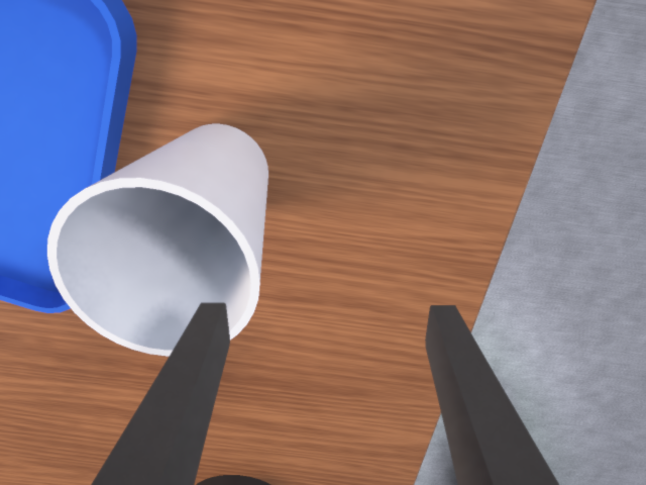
In this image, the surface at <524, 294> is behind the surface at <105, 65> by roughly 106.9 centimetres.
The z-distance from the camera to the cup at <166, 239> is 22.4 centimetres.
In camera coordinates, the surface at <77, 245> has a depth of 17.0 centimetres.
Between the surface at <470, 7> and the surface at <639, 194>, the one closer to the camera is the surface at <470, 7>.
From the cup at <166, 239> to the surface at <77, 245> it is 5.6 centimetres.
